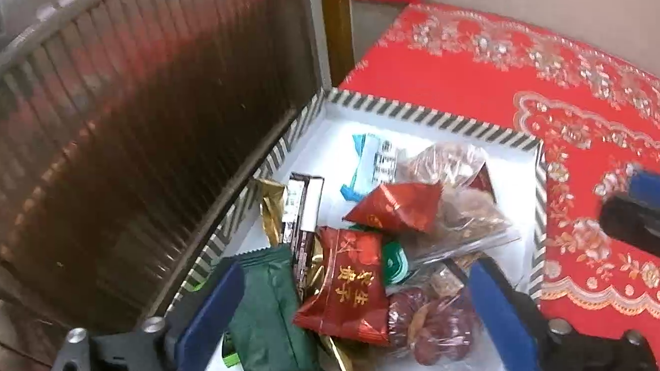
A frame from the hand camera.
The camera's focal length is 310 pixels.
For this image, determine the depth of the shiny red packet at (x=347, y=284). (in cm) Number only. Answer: 16.8
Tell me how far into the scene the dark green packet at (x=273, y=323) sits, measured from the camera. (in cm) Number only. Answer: 15.9
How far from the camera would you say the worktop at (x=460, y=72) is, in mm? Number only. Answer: 391
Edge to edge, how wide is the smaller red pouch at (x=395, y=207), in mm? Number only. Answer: 30
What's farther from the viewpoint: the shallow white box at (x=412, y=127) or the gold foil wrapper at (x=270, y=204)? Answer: shallow white box
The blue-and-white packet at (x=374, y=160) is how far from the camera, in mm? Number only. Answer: 254
